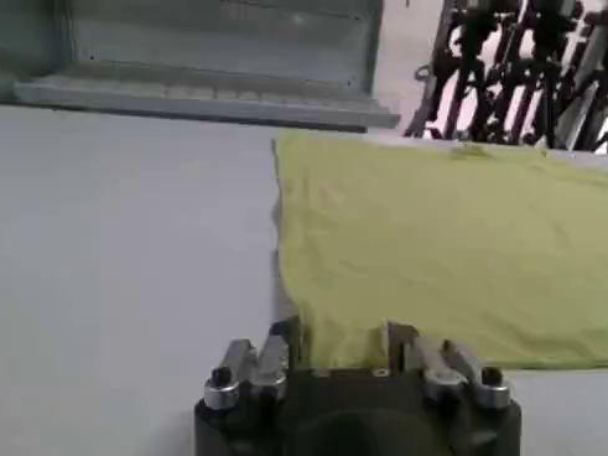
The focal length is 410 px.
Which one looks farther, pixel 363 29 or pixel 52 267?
pixel 363 29

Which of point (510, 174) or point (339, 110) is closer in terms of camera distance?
point (510, 174)

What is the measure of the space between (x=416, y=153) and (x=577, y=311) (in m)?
0.334

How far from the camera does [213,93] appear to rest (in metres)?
1.055

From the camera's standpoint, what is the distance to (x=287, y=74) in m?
1.337

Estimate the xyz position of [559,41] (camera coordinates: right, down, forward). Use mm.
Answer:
(787, -575, 1226)

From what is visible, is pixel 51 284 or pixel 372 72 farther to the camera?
pixel 372 72

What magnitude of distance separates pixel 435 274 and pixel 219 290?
6.13 inches

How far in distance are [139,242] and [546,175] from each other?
0.519 metres

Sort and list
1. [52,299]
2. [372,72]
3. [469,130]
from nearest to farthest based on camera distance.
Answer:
1. [52,299]
2. [469,130]
3. [372,72]

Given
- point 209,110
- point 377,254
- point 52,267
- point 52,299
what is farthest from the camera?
point 209,110

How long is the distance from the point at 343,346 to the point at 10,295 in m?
0.186

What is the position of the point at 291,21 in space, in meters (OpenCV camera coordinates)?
(-0.037, -0.637, 1.267)

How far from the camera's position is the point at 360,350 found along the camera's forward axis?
219 millimetres

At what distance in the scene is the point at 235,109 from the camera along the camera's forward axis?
101.2 centimetres

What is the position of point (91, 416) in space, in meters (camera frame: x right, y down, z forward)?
(-0.088, 0.078, 0.170)

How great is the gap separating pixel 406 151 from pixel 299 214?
274 mm

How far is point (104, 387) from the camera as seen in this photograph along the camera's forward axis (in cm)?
18.4

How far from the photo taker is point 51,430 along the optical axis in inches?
6.45

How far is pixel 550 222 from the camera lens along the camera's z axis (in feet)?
1.329

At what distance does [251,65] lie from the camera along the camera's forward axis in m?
1.307

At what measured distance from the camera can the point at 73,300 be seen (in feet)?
0.760

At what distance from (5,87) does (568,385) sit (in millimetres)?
1115
